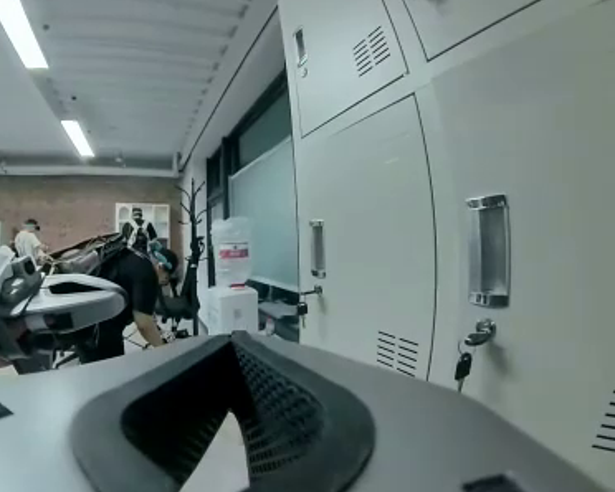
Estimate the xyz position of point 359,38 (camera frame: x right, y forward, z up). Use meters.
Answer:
(0.112, 0.358, 0.348)

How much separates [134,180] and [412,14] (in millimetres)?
4296

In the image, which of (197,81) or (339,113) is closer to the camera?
(339,113)

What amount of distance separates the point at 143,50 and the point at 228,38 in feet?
2.573

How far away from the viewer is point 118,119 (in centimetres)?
236.1

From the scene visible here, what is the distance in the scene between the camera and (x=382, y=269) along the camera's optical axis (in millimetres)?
389

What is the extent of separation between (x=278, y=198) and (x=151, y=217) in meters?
2.576

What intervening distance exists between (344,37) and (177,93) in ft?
8.846

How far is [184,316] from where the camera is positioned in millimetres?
2205

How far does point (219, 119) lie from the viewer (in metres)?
2.510

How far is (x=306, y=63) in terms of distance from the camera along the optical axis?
481 millimetres

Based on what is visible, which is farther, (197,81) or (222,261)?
(197,81)

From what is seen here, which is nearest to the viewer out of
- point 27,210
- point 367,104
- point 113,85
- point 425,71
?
point 425,71

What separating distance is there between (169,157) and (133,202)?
0.975 metres

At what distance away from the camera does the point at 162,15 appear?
3.829 feet

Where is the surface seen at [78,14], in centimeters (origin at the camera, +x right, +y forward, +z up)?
(-151.7, 81.2, 167.4)

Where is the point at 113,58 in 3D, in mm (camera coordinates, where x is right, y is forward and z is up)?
(-1637, 1386, 1685)

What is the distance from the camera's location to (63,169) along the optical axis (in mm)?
2593

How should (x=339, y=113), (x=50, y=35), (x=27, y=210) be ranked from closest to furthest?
(x=339, y=113), (x=50, y=35), (x=27, y=210)

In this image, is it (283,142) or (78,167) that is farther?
(78,167)

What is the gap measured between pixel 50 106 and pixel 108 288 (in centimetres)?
302.5

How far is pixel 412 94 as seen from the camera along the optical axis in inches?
12.34

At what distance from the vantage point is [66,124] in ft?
5.434
